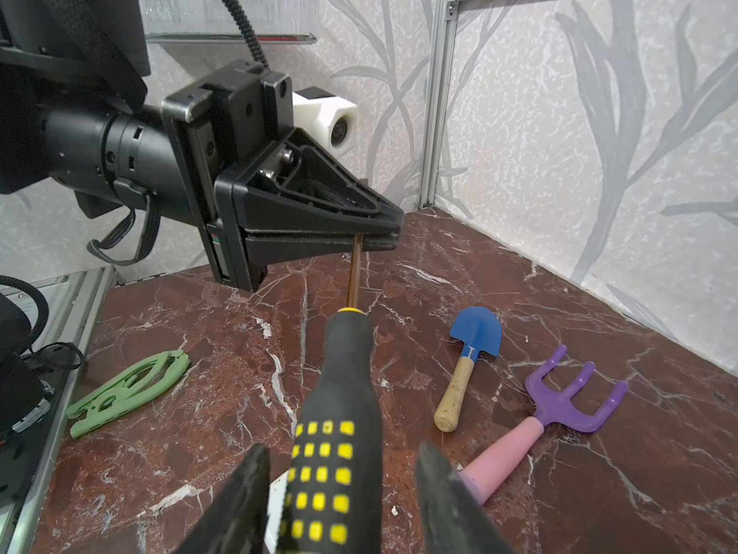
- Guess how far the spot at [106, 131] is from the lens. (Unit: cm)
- approx. 14.9 centimetres
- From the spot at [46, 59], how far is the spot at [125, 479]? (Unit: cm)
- approx. 32.2 centimetres
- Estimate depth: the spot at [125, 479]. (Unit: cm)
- approx. 27.4 centimetres
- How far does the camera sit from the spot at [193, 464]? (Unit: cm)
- approx. 28.9 centimetres
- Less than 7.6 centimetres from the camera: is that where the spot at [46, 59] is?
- no
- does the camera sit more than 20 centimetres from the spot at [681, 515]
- yes
